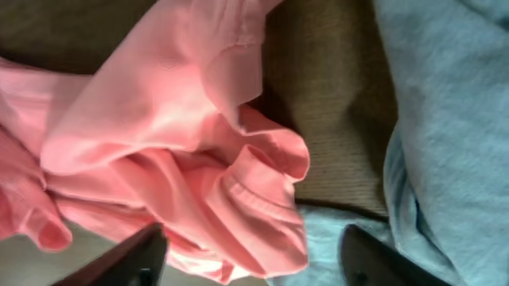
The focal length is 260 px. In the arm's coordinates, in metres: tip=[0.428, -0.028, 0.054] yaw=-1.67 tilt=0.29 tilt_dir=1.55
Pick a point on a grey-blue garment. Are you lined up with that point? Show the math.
Grey-blue garment: pixel (445, 119)
Going straight down, the gripper lands at: (270, 191)
Error right in the image: about 0.055 m
Error up in the image: about 0.047 m
Image right, in the arm's axes = (cos(yaw), sin(yaw)) = (cos(-1.67), sin(-1.67)) = (-0.099, -0.995)
Image up, in the arm's axes = (-sin(yaw), cos(yaw)) = (0.995, -0.099)
Move = error right * image right + error up * image up = 0.055 * (-0.099, -0.995) + 0.047 * (0.995, -0.099) = (0.041, -0.059) m
New position = tip + move = (0.428, -0.028) + (0.041, -0.059) = (0.469, -0.087) m
Length of the move = sqrt(0.041^2 + (-0.059)^2) = 0.072 m
Lined up (within 0.02 m)? 0.072 >= 0.02, so no
